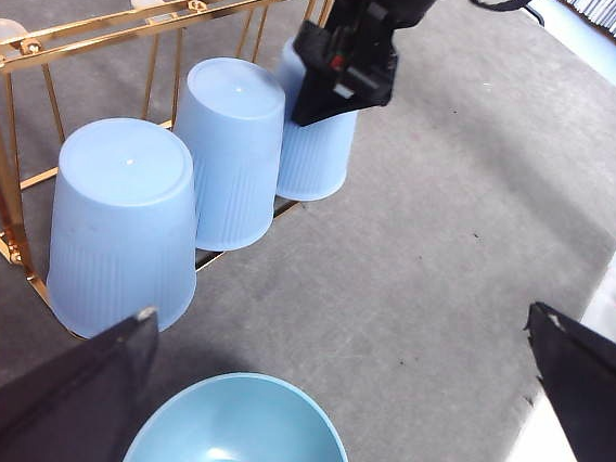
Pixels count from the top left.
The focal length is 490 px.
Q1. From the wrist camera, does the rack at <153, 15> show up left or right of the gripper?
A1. Left

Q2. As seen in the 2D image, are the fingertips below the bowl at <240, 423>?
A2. No

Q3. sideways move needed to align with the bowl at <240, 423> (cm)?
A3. 6.4 centimetres to the left

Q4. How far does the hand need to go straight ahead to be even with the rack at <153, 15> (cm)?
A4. 17.4 centimetres

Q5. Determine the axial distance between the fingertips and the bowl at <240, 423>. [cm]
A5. 12.8 centimetres

